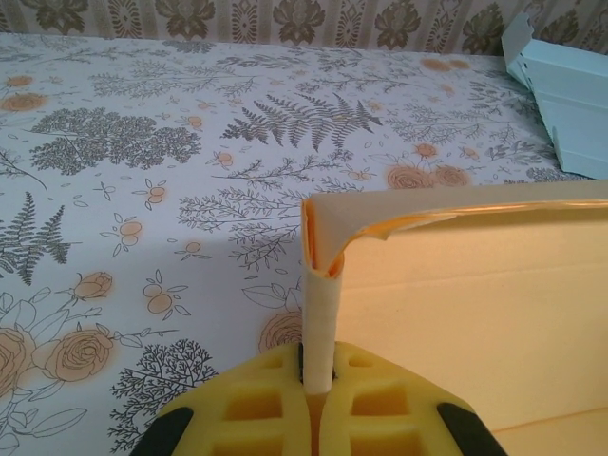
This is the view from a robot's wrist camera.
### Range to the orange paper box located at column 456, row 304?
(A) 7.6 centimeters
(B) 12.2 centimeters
B

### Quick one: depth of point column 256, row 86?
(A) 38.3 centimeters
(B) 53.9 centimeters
A

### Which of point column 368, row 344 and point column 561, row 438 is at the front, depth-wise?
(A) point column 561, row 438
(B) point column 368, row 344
B

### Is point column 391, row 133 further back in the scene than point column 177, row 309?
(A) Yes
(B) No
A

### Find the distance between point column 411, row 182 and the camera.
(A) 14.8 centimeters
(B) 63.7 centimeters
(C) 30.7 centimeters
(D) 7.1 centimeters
C

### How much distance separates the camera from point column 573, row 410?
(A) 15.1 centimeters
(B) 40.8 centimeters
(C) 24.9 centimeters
A

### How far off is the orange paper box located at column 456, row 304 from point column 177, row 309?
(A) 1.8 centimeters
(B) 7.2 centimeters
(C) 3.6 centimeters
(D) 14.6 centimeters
D

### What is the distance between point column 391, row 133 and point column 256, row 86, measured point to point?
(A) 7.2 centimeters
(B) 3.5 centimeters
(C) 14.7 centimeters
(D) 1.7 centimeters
C

